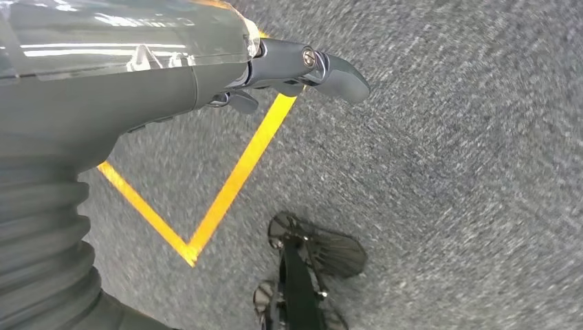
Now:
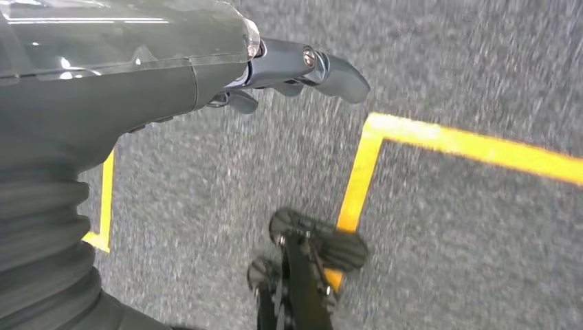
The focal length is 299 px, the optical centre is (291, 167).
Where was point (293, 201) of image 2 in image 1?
[293, 203]
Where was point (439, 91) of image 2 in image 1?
[442, 95]
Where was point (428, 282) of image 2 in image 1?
[427, 288]
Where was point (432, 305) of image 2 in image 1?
[430, 312]
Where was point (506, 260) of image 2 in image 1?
[506, 268]
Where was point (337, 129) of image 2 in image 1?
[339, 132]
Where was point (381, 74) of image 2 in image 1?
[384, 78]
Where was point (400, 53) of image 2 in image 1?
[403, 57]
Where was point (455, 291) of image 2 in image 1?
[454, 298]
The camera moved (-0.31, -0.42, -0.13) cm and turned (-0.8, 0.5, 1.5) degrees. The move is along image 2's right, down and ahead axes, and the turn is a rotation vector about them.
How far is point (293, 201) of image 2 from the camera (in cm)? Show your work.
In image 1: (293, 203)
Lens distortion: small
Corrected for the turn = (293, 203) rotated by (0.8, -0.5, -1.5) degrees = (291, 199)
Shift in x = 291 - 293 = -2 px, too small to triangulate
Depth by eye ≈ 45.9 cm
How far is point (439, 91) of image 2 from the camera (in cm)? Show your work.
In image 1: (442, 95)
Lens distortion: small
Corrected for the turn = (442, 95) rotated by (0.8, -0.5, -1.5) degrees = (437, 87)
Shift in y = 87 - 91 = -4 px, too small to triangulate
Depth by eye ≈ 36.2 cm
